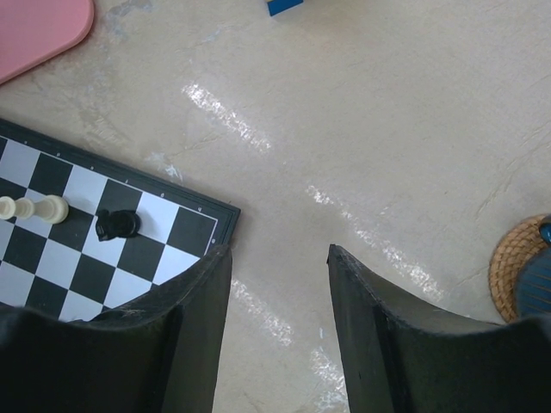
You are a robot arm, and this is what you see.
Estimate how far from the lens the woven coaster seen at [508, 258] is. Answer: 27 centimetres.
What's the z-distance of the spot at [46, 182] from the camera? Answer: 30 centimetres.
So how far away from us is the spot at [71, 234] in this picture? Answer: 30 centimetres.
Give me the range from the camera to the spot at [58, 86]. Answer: 33 centimetres.
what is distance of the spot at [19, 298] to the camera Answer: 30 centimetres.
